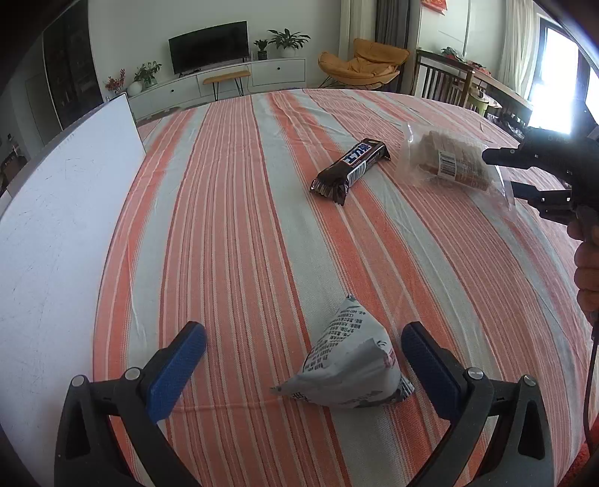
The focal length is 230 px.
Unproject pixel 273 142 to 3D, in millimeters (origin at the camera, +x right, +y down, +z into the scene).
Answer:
(-31, -126, 231)

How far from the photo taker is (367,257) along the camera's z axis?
0.462ft

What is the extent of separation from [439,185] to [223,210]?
7.84 inches

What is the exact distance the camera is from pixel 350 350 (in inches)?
2.91

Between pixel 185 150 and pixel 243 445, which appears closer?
pixel 243 445

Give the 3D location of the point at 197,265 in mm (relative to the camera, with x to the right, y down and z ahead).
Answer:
(-67, 5, 137)

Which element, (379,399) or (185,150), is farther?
(185,150)

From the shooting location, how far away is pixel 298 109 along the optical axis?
1.001 feet

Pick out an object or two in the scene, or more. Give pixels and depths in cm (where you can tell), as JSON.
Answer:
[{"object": "white board", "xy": [56, 232]}, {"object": "orange-and-white striped cloth", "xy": [243, 225], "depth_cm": 15.7}, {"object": "dark chocolate bar", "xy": [350, 171], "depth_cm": 16.7}, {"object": "small grey-white triangular snack packet", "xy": [348, 371], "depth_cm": 7.0}]

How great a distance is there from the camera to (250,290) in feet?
0.419

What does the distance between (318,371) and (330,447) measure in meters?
0.047

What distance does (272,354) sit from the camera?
106mm

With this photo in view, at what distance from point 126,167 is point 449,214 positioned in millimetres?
328

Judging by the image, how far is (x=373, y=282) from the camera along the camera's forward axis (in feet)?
0.427

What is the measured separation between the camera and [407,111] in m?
0.336

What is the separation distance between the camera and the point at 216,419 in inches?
3.34

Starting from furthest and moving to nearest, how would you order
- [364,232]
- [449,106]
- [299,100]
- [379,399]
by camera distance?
[449,106] → [299,100] → [364,232] → [379,399]

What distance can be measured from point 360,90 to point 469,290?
487 mm
